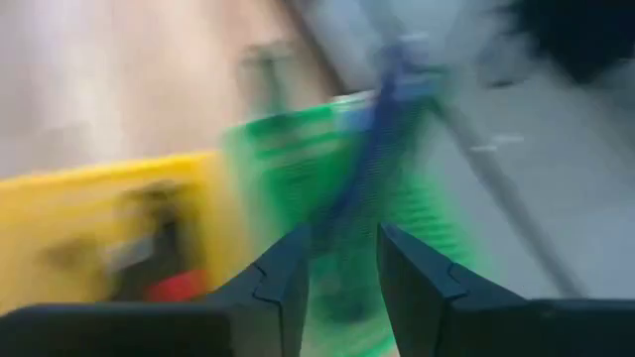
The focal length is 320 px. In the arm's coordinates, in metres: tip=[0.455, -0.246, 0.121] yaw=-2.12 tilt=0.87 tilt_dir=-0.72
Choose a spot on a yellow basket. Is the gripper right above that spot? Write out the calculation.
Yellow basket: pixel (61, 207)
Where the gripper would land: (292, 294)
Offset right in the image ≈ -0.140 m
Offset up in the image ≈ 0.036 m
Image right, in the arm's axes = (cos(yaw), sin(yaw)) = (cos(-2.12), sin(-2.12)) = (-0.522, -0.853)
Image up, in the arm's axes = (-sin(yaw), cos(yaw)) = (0.853, -0.522)
Move = offset right × image right + offset up × image up = -0.140 × (-0.522, -0.853) + 0.036 × (0.853, -0.522) = (0.104, 0.101) m
New position = tip + move = (0.455, -0.246) + (0.104, 0.101) = (0.559, -0.145) m
Distance to move = √(0.104² + 0.101²) = 0.145 m
Lined up (within 0.02 m)? 0.145 ≥ 0.02, so no
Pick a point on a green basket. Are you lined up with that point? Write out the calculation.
Green basket: pixel (279, 152)
Where the gripper would land: (292, 294)
Offset right in the image ≈ -0.020 m
Offset up in the image ≈ 0.078 m
Image right, in the arm's axes = (cos(yaw), sin(yaw)) = (cos(-2.12), sin(-2.12)) = (-0.522, -0.853)
Image up, in the arm's axes = (-sin(yaw), cos(yaw)) = (0.853, -0.522)
Move = offset right × image right + offset up × image up = -0.020 × (-0.522, -0.853) + 0.078 × (0.853, -0.522) = (0.077, -0.024) m
New position = tip + move = (0.455, -0.246) + (0.077, -0.024) = (0.532, -0.270) m
Distance to move = √(0.077² + (-0.024)²) = 0.081 m
Lined up (within 0.02 m)? 0.081 ≥ 0.02, so no
